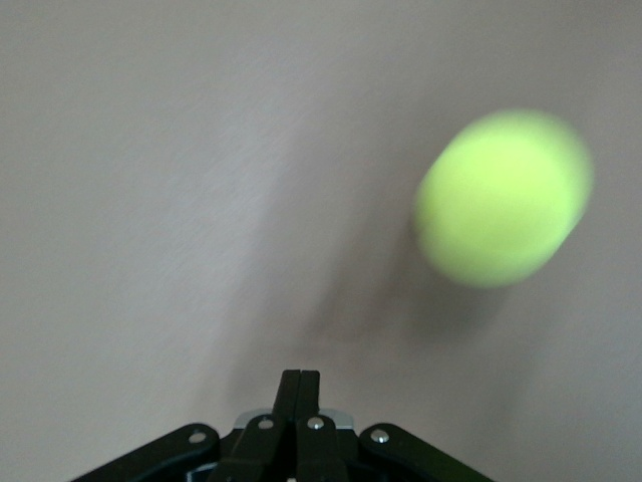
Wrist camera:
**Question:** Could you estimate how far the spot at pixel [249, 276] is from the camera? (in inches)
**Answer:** Around 7.9 in.

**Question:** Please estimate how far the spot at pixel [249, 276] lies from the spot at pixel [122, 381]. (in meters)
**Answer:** Around 0.089 m.

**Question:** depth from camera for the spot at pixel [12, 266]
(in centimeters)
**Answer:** Around 19.9 cm.

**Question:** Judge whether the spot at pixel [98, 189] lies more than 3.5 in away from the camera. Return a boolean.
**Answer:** True

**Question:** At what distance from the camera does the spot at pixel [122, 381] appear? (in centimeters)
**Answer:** Around 20.6 cm.

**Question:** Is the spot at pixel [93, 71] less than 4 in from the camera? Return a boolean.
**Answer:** False

